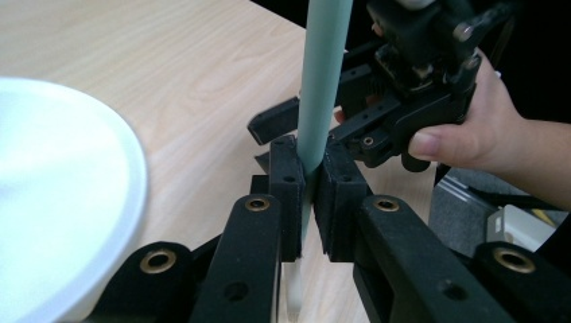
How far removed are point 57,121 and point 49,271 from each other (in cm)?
11.7

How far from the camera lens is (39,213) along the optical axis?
0.185 metres

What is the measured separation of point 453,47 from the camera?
14.5 cm

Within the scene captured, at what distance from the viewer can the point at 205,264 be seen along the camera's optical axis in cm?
7.0

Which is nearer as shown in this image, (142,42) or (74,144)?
(74,144)

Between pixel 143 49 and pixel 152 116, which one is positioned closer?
pixel 152 116

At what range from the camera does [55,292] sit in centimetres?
16.3

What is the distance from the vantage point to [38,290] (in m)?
0.162

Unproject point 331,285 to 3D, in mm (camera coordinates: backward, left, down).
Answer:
(-217, -35, 93)

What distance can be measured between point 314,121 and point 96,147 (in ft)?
0.666

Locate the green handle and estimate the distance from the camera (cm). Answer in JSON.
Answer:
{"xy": [322, 86], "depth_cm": 7.9}

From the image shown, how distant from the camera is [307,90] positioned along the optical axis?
0.081 meters

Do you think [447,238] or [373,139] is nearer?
[373,139]

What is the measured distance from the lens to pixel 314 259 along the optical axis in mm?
225

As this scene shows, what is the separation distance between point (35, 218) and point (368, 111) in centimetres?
21.7

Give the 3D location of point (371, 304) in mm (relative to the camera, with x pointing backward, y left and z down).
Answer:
(-71, -21, 35)

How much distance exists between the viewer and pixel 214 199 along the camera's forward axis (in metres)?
0.233
